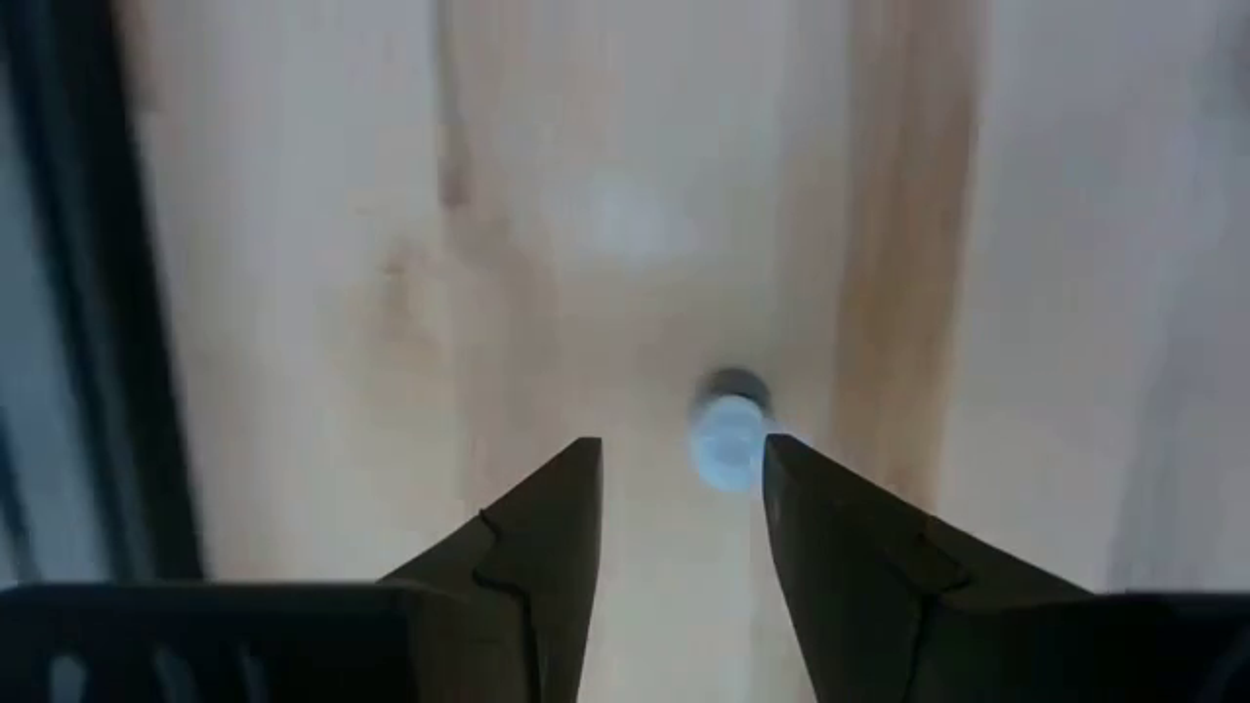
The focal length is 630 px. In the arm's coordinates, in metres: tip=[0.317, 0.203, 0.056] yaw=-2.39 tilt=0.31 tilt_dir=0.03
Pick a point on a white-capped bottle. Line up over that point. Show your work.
White-capped bottle: at (727, 434)
Where the gripper would land: (704, 435)
Gap right in the picture ≈ 0.005 m
Gap up in the picture ≈ 0.001 m
Picture right, in the arm's axes = (cos(yaw), sin(yaw)) = (cos(-2.39), sin(-2.39)) = (-0.731, -0.683)
Picture up, in the arm's axes = (-sin(yaw), cos(yaw)) = (0.683, -0.731)
Move = gap right × picture right + gap up × picture up = 0.005 × (-0.731, -0.683) + 0.001 × (0.683, -0.731) = (-0.003, -0.004) m
New position = tip + move = (0.317, 0.203) + (-0.003, -0.004) = (0.314, 0.199) m
Distance to move = √((-0.003)² + (-0.004)²) = 0.005 m
Already lined up (within 0.02 m)? 0.005 < 0.02, so yes
